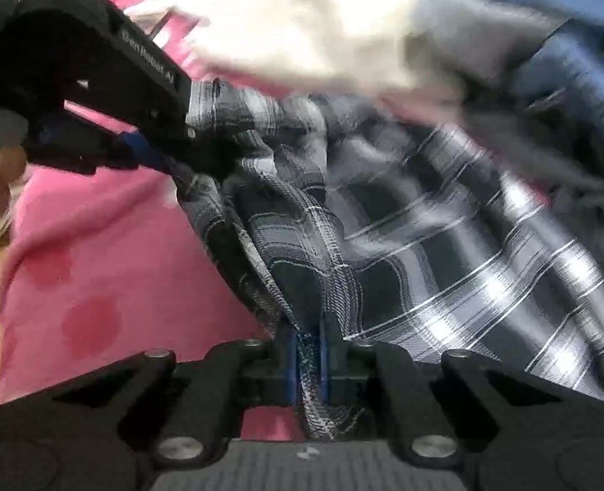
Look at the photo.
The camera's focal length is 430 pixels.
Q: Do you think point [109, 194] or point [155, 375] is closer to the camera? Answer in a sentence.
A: Measured from the camera, the closer of point [109, 194] and point [155, 375] is point [155, 375].
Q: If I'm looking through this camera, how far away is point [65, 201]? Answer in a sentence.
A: The estimated depth of point [65, 201] from the camera is 311 mm.
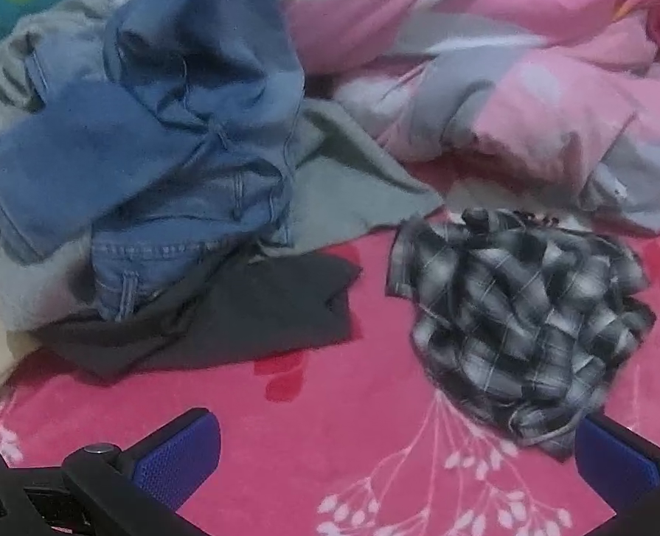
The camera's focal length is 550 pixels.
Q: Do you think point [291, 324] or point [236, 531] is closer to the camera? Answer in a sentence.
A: Measured from the camera, the closer of point [291, 324] and point [236, 531] is point [236, 531].
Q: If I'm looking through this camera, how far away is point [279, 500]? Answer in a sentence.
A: The estimated depth of point [279, 500] from the camera is 422 mm.
